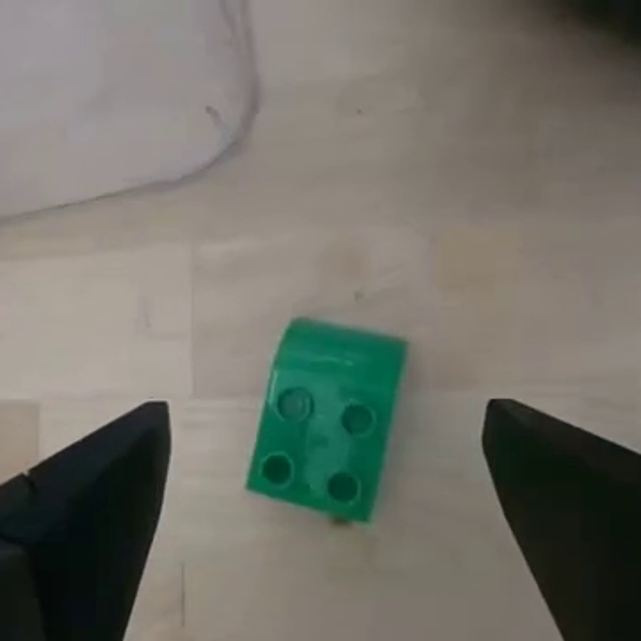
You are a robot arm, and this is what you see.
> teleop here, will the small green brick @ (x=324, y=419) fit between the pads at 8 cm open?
Yes.
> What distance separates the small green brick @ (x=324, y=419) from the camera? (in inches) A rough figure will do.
6 in from the camera.
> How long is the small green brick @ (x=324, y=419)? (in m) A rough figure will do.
I make the small green brick @ (x=324, y=419) about 0.05 m.
